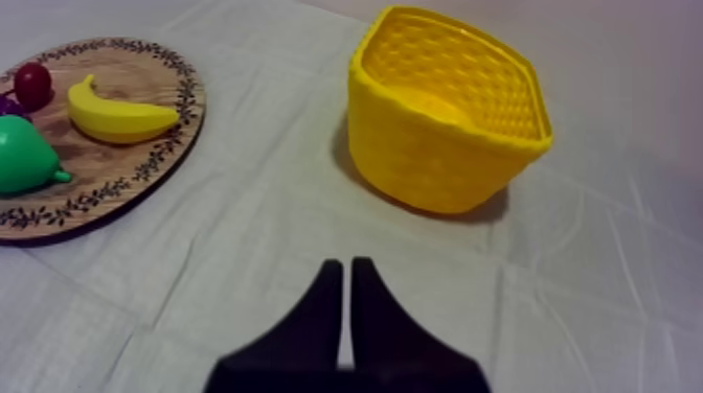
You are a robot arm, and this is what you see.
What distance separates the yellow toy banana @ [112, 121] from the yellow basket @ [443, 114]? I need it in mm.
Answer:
358 mm
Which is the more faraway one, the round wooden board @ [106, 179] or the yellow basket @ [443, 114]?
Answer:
The yellow basket
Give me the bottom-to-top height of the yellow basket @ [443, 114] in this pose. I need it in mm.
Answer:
106 mm
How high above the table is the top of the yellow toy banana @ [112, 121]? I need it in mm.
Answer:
34 mm
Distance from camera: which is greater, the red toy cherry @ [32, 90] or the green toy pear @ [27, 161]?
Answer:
The red toy cherry
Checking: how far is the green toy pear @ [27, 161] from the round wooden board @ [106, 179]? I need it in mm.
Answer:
73 mm
